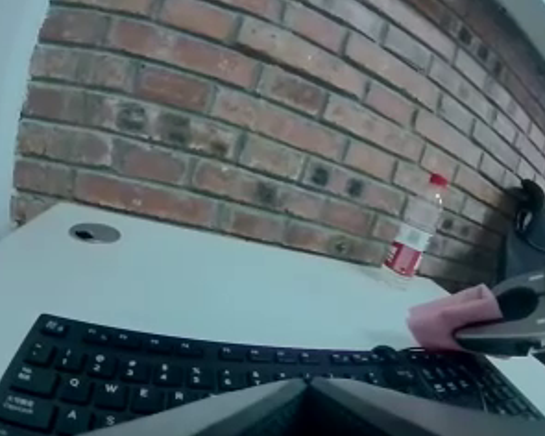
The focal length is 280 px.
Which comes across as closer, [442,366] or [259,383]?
[259,383]

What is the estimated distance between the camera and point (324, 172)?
499mm

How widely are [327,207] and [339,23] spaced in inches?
13.08

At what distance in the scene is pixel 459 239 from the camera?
63.2 cm

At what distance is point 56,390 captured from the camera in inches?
4.29

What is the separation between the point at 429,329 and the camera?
250mm

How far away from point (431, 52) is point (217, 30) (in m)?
0.41

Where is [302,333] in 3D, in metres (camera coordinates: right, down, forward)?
(0.029, 0.119, 0.270)

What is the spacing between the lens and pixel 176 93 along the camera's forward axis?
40.7 cm

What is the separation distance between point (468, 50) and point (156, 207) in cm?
71.5

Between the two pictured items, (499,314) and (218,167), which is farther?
(218,167)

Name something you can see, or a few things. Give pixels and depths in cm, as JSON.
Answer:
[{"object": "cloth", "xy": [451, 316], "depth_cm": 23.6}]

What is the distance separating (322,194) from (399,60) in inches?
11.93

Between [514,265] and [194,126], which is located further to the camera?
[514,265]

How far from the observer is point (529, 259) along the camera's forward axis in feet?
1.75

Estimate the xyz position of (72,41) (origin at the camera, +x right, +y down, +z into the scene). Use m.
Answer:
(-0.302, -0.269, 0.347)

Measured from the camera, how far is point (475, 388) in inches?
7.66

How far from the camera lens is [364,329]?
0.31 m
